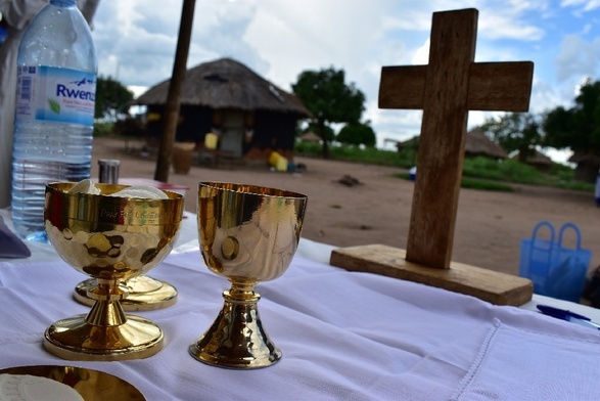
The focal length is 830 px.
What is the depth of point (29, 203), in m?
1.100
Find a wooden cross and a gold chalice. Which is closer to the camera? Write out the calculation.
Wooden cross: pixel (446, 158), depth: about 105.6 cm
Gold chalice: pixel (246, 262), depth: about 74.4 cm
Comparison: 74.4 < 105.6
Closer: gold chalice
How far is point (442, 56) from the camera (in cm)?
106.3
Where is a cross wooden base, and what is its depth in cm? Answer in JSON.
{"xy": [436, 277], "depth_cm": 99.9}
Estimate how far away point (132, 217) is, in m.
0.725
